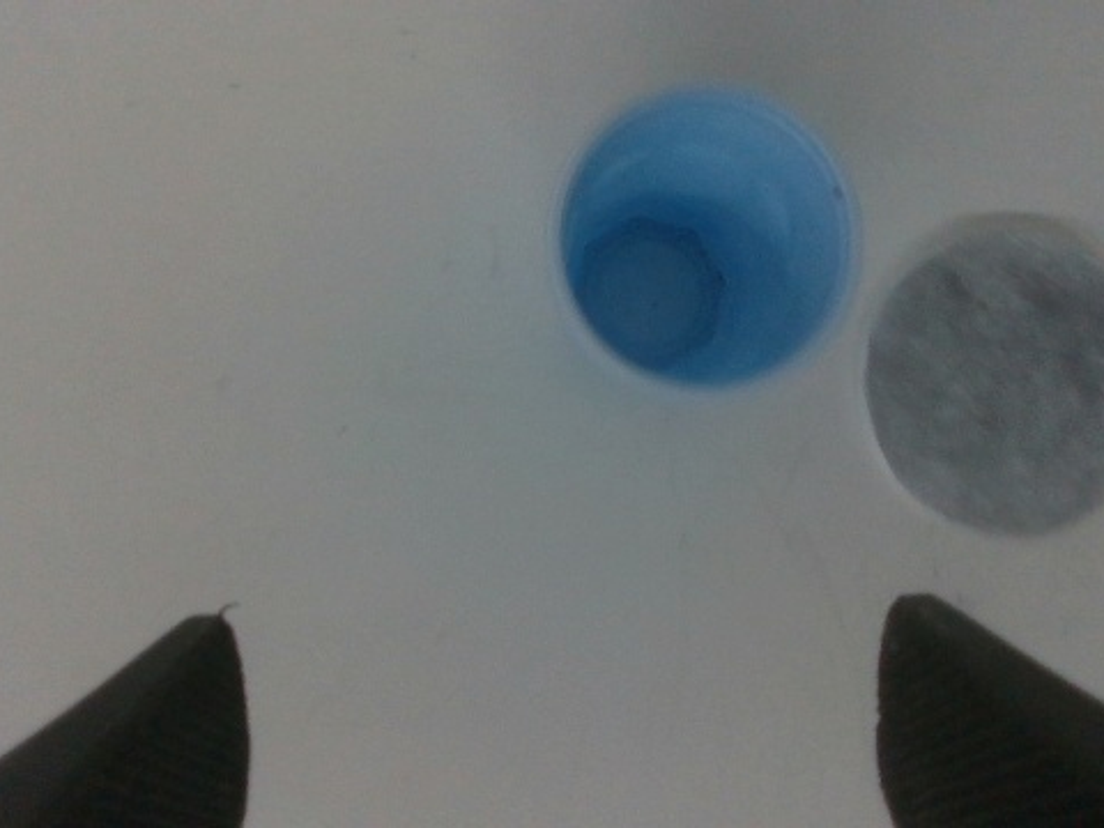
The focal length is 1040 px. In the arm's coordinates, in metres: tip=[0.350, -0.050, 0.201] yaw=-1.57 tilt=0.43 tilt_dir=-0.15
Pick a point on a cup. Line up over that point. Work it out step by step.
Cup: at (707, 238)
Spot straight below the gripper: (510, 541)
Offset right in the image ≈ 0.060 m
Offset up in the image ≈ 0.086 m
Image right, in the arm's axes = (cos(yaw), sin(yaw)) = (cos(-1.57), sin(-1.57)) = (0.001, -1.000)
Image up, in the arm's axes = (-sin(yaw), cos(yaw)) = (1.000, 0.001)
Move = offset right × image right + offset up × image up = 0.060 × (0.001, -1.000) + 0.086 × (1.000, 0.001) = (0.086, -0.060) m
Goal = tip + move = (0.350, -0.050) + (0.086, -0.060) = (0.436, -0.110) m
Length of the move = √(0.086² + (-0.060)²) = 0.105 m
Lined up to begin with (within 0.02 m)? 0.105 ≥ 0.02, so no
